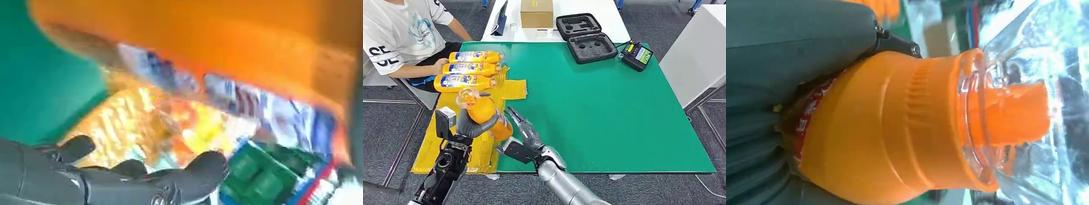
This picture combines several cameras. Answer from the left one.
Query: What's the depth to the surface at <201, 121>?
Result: Somewhere near 502 mm.
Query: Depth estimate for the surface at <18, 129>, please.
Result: That's 327 mm.
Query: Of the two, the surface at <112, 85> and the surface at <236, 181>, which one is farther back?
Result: Looks like the surface at <236, 181>.
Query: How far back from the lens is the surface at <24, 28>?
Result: Maybe 277 mm.
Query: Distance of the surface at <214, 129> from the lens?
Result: Depth: 538 mm.
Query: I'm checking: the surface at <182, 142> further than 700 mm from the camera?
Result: no
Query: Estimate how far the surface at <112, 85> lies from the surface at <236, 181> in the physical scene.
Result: Straight line: 2057 mm.
